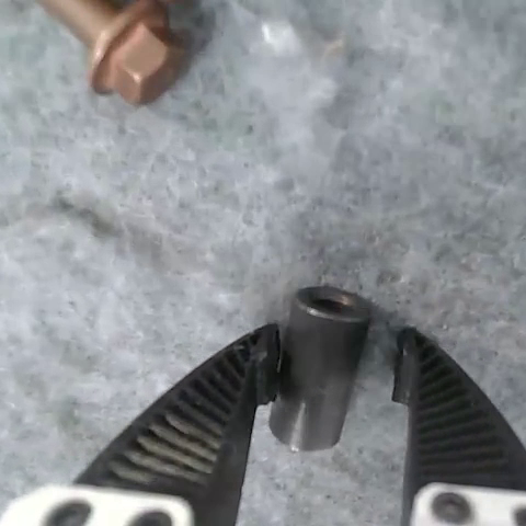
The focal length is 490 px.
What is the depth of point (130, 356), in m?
0.124
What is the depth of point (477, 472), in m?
0.082
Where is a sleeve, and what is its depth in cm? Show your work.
Pixel: (318, 373)
Endpoints: (295, 448), (335, 287)
Apparent span = sqrt((335 - 295)**2 + (448 - 287)**2) = 166 px
True span ~ 3.8 cm
Distance = focal length * true span / apparent span = 490 * 3.8 / 166 = 11.2 cm
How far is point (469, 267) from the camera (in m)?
0.116
